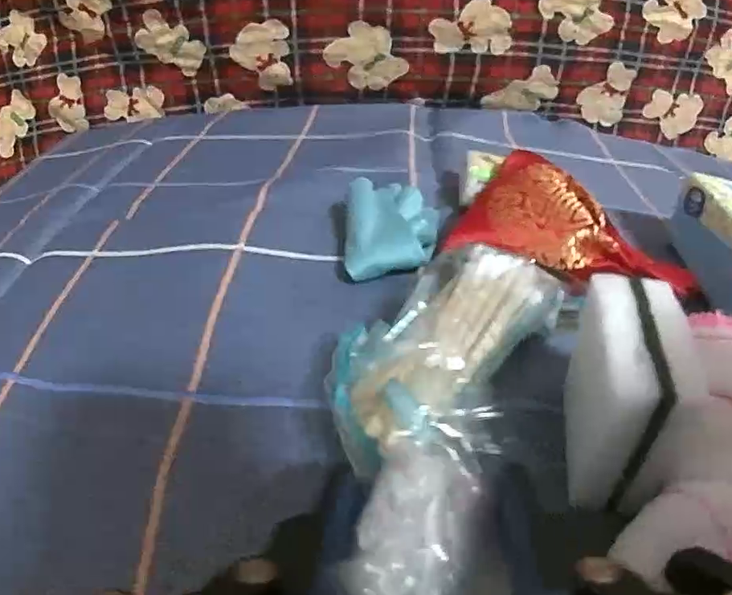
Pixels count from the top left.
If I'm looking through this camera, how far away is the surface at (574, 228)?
Approx. 21.1 cm

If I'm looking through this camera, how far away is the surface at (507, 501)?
Approx. 9.4 cm

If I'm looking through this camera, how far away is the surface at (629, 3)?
Approx. 35.9 cm

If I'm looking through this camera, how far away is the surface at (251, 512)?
Approx. 13.2 cm

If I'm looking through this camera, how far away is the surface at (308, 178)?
Approx. 31.0 cm

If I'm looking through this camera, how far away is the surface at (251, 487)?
Approx. 13.9 cm

